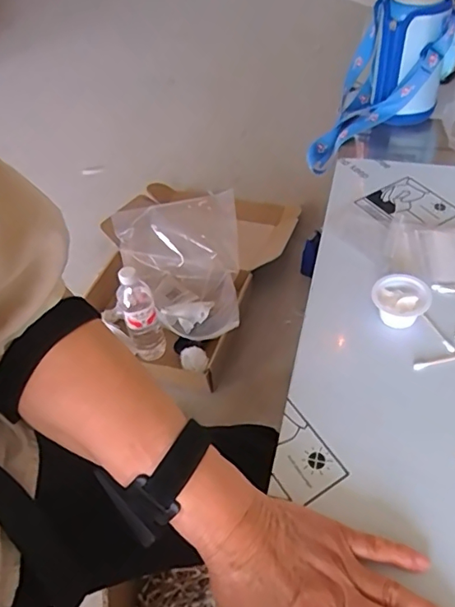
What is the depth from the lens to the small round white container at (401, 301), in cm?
49.4
